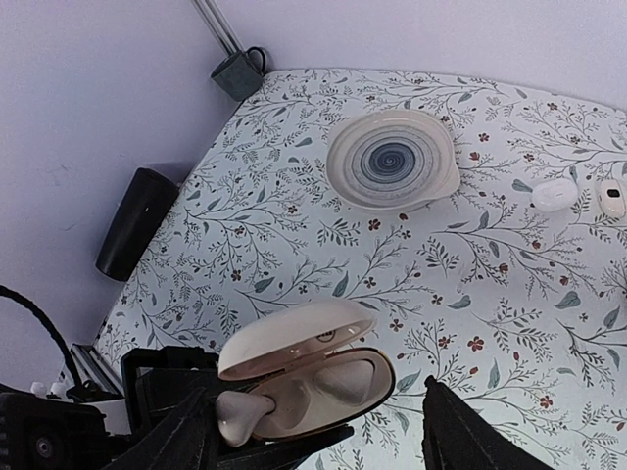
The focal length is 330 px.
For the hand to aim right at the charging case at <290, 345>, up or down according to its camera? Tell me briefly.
Up.

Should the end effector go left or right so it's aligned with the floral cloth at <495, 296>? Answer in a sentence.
Pretty sure it's right.

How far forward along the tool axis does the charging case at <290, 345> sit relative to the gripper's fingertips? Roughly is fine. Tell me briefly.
9 mm ahead.

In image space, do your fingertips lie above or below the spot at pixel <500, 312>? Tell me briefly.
The fingertips appear below the spot at pixel <500, 312> in the camera image.

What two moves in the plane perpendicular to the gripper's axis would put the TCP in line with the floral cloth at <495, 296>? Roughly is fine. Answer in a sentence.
In the gripper frame, pointing the fingers straight at the floral cloth at <495, 296> calls for a shift of 201 mm right and 118 mm down.

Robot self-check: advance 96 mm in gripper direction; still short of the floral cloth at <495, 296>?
yes

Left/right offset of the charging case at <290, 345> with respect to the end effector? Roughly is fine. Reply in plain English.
8 mm left to line up with the charging case at <290, 345>.

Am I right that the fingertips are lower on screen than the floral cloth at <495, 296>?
Yes.

